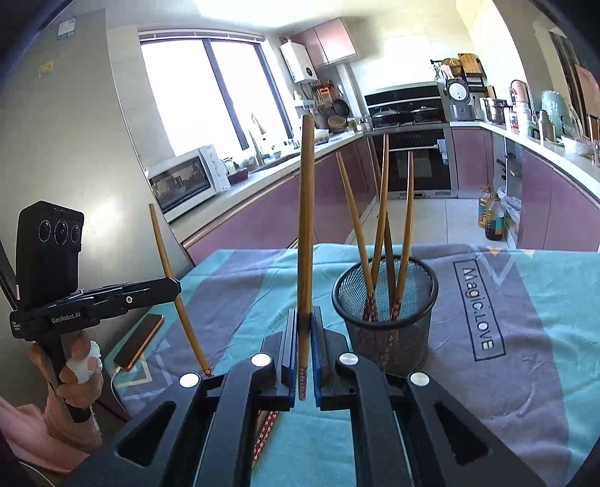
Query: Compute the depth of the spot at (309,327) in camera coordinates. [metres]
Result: Around 0.107 m.
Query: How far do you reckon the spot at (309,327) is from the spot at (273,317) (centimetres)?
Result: Looks like 22.3 cm.
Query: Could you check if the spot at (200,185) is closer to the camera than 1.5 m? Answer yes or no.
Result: yes
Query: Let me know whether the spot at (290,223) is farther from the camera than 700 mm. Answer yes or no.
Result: yes
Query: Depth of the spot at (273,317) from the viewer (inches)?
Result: About 12.6 in from the camera.
